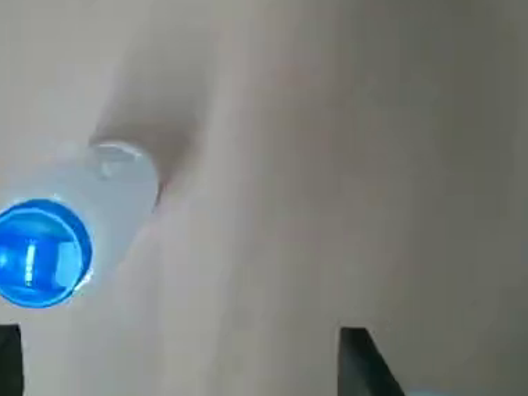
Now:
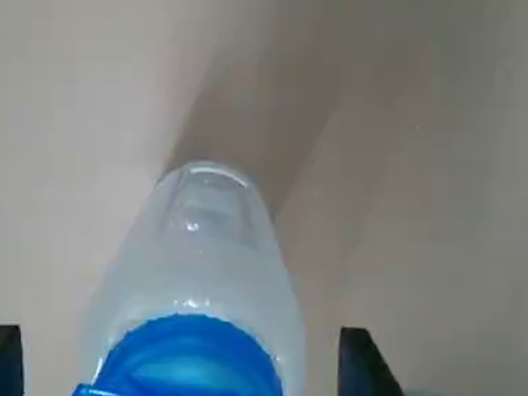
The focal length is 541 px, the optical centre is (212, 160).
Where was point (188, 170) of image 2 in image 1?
[99, 144]
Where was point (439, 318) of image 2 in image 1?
[297, 261]
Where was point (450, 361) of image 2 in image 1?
[307, 295]
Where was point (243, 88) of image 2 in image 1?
[149, 84]
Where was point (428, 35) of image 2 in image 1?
[284, 48]
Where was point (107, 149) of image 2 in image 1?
[49, 128]
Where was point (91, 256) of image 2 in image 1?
hidden
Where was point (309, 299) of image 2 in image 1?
[198, 244]
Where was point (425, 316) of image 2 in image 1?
[287, 259]
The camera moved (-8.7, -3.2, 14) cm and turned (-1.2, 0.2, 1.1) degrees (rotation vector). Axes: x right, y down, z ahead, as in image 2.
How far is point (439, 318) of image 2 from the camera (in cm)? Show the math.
In image 1: (297, 261)
Lens distortion: small
Corrected for the turn = (297, 261) rotated by (1.2, -0.2, -1.1) degrees = (297, 248)
Shift in x = 297 − 439 = -142 px
Pixels from centre = 297 − 212 = 85 px
Depth = (focal length × move right − pixels from centre × move ahead) ÷ shift = (541 × (-8.7) − 85 × 14) ÷ (-142) = (-4706.7 − 1190) ÷ (-142) = -5896.7 ÷ (-142) = 41.5 cm
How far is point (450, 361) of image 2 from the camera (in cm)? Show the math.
In image 1: (307, 295)
Lens distortion: small
Corrected for the turn = (307, 295) rotated by (1.2, -0.2, -1.1) degrees = (307, 281)
Shift in x = 307 − 450 = -143 px
Pixels from centre = 307 − 212 = 95 px
Depth = (focal length × move right − pixels from centre × move ahead) ÷ shift = (541 × (-8.7) − 95 × 14) ÷ (-143) = (-4706.7 − 1330) ÷ (-143) = -6036.7 ÷ (-143) = 42.2 cm
